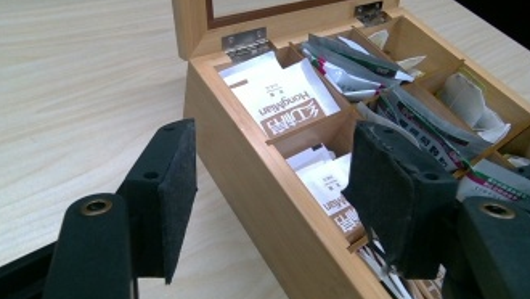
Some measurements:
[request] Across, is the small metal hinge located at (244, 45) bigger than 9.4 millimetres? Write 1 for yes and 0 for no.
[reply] 1
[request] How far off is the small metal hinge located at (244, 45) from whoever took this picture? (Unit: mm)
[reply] 250
